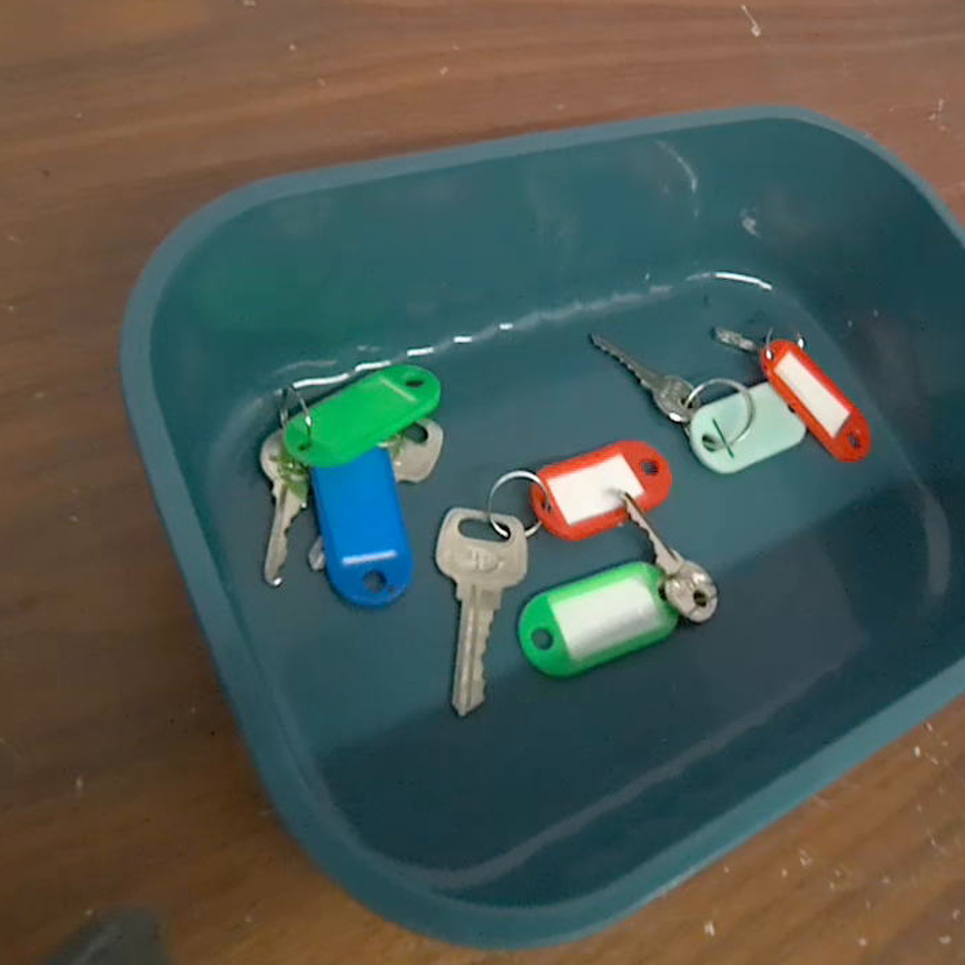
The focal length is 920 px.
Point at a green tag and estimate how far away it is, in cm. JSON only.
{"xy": [595, 618], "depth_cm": 25.3}
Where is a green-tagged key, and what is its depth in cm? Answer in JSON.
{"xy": [377, 407], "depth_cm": 26.0}
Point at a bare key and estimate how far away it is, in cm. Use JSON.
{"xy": [486, 567], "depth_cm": 25.5}
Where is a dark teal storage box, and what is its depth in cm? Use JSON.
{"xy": [513, 823], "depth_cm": 22.6}
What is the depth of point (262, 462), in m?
0.25
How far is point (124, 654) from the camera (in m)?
0.22
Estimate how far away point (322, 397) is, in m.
0.26
